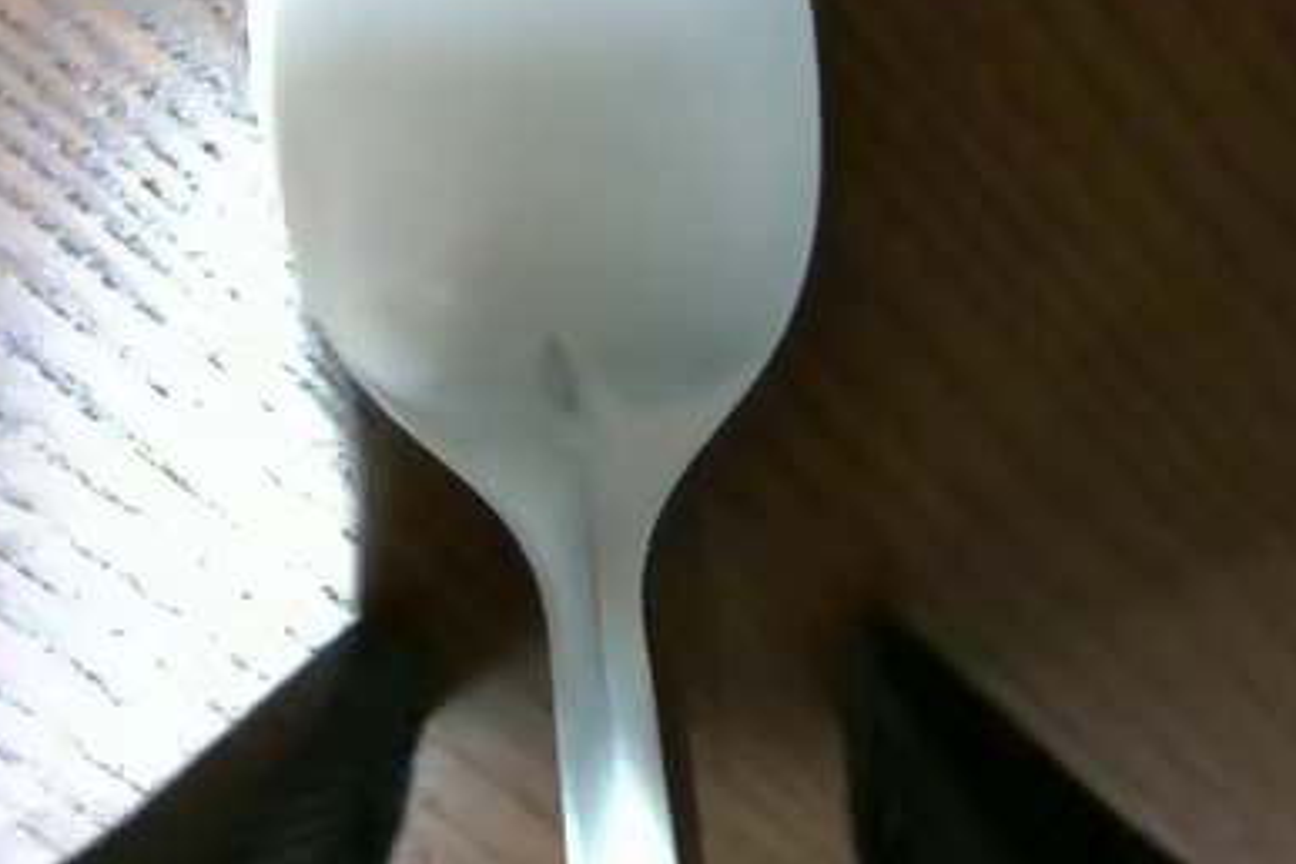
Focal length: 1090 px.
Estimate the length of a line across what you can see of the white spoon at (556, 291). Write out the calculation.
Real span ≈ 3.6 cm
Endpoints: (306, 291), (798, 291)
Apparent span = 798 − 306 = 492 px
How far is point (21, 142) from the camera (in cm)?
7.6
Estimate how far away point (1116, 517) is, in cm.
8.9
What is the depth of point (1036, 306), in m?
0.081
